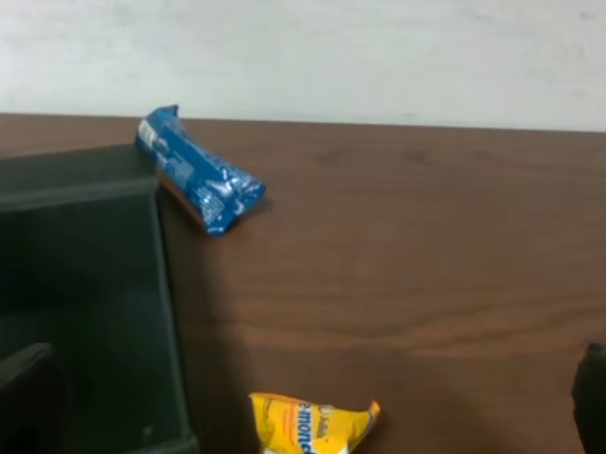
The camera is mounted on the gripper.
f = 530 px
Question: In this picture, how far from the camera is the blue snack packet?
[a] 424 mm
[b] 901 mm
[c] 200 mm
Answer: [a]

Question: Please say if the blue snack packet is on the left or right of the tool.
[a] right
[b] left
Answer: [b]

